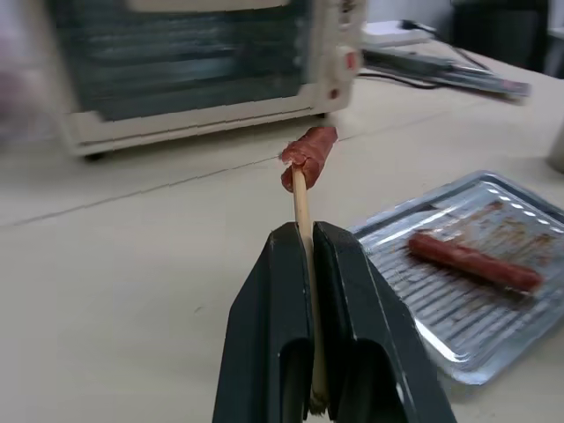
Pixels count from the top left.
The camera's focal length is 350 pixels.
Does the gap between the lens and the surface at (342, 72) exceed 9.4 inches? Answer in JSON.
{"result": true}

Tell me how far into the scene the surface at (397, 246) sits, measured from the camera. (in inches) No need to be exact. Answer in JSON.
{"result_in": 11}

What's farther from the viewpoint: the skewer at (301, 204) or the surface at (331, 292)? Answer in JSON.
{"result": "skewer at (301, 204)"}

Hey, which is nearer the camera, the surface at (293, 241) or the surface at (471, 263)? Answer in JSON.
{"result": "surface at (293, 241)"}

Along the viewing direction, how far away is the surface at (547, 224) in inches? No need to be exact. Answer in JSON.
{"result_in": 12}

How much is the distance from the skewer at (301, 204) to the surface at (397, 246) in inches? No need to be exact. Answer in JSON.
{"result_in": 8}

